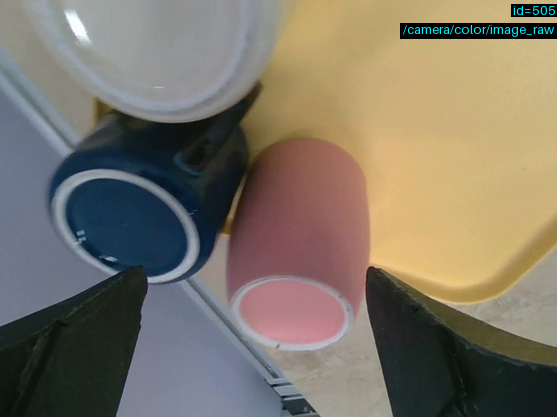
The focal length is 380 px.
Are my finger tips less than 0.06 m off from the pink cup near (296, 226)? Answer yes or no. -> yes
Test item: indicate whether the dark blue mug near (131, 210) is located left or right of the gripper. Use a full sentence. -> To grasp the dark blue mug near (131, 210), the jaws have to slide left.
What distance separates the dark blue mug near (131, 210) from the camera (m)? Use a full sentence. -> The distance between the lens and the dark blue mug near (131, 210) is 0.167 m.
